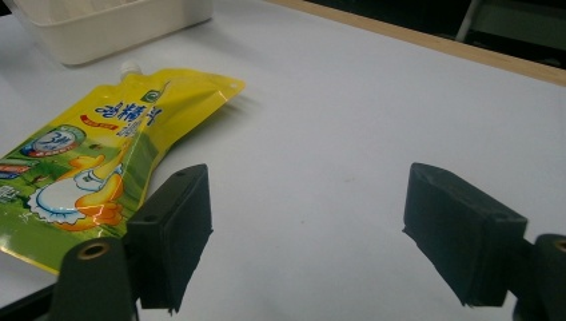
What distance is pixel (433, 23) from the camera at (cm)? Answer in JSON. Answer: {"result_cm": 157.9}
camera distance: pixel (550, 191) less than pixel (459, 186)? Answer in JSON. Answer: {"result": false}
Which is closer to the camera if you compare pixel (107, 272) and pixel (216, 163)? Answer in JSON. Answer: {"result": "pixel (107, 272)"}
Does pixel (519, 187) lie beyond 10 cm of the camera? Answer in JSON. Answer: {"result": true}
